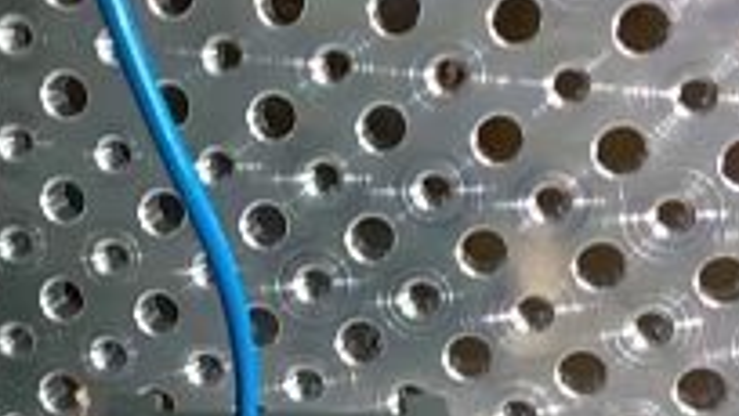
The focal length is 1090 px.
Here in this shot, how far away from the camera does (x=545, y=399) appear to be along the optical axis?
0.661ft

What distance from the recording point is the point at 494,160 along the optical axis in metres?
0.196

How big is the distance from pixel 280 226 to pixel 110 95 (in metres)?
0.040

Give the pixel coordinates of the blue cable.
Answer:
(190, 197)

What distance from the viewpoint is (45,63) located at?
0.202m

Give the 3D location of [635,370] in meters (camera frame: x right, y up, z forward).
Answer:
(0.047, -0.029, 0.198)

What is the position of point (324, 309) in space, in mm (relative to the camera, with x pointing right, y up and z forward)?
(-8, -19, 204)

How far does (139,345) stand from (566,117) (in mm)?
91

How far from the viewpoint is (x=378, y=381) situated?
0.205 metres

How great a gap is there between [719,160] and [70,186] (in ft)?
0.388

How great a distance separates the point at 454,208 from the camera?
19.7 cm

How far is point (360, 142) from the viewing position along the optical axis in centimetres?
19.7

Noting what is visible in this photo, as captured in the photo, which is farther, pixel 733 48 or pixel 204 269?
pixel 204 269

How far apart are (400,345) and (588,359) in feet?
0.111

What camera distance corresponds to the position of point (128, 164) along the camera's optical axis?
0.668 feet

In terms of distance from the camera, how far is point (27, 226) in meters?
0.208
